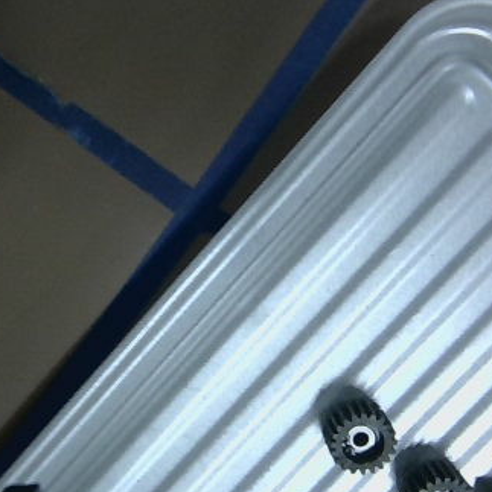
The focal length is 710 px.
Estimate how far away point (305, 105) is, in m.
0.223
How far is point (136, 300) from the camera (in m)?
0.233
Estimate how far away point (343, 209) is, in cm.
22.6
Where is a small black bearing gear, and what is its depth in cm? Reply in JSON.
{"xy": [358, 433], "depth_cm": 23.2}
